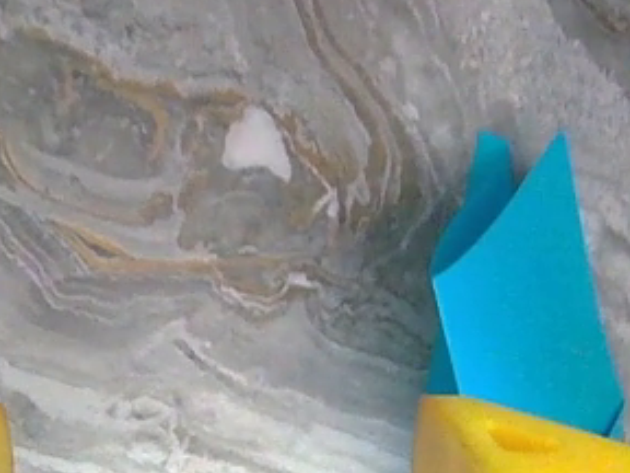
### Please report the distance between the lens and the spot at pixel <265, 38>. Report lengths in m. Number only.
0.224

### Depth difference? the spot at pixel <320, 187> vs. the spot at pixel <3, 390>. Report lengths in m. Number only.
0.056

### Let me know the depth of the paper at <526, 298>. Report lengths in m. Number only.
0.256

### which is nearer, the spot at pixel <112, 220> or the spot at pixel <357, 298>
spot at pixel <112, 220>

